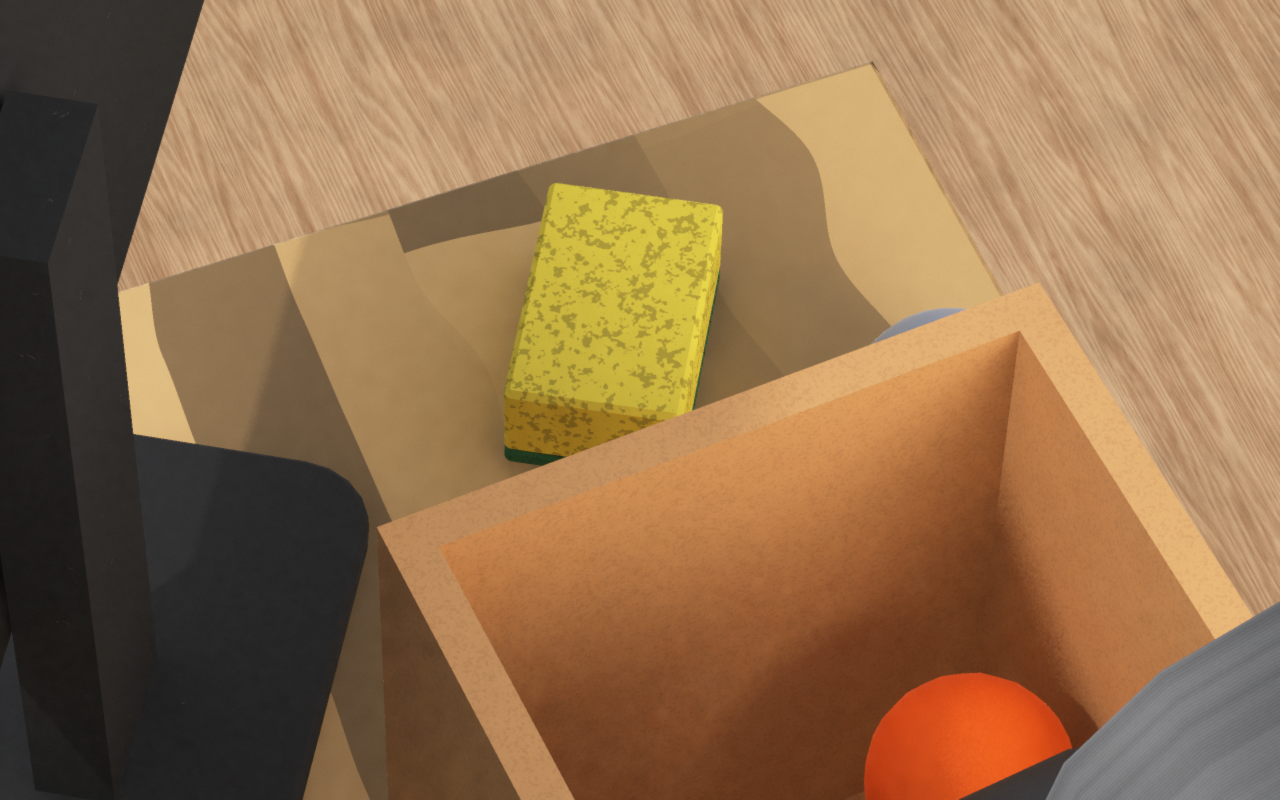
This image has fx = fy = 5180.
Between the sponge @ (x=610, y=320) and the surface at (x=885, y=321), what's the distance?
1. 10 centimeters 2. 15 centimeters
1. 10 centimeters
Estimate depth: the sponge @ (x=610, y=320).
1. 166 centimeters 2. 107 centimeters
1. 166 centimeters
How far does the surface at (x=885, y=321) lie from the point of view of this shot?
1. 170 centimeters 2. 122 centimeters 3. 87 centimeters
1. 170 centimeters
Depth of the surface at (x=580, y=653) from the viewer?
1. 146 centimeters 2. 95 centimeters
1. 146 centimeters
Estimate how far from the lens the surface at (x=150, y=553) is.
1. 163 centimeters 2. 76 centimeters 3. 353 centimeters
1. 163 centimeters
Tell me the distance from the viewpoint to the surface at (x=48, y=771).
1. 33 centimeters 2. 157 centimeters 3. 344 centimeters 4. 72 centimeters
2. 157 centimeters
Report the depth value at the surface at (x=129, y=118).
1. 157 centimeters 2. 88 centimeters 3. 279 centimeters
1. 157 centimeters
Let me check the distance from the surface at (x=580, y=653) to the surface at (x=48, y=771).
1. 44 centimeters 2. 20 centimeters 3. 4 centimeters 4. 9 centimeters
2. 20 centimeters
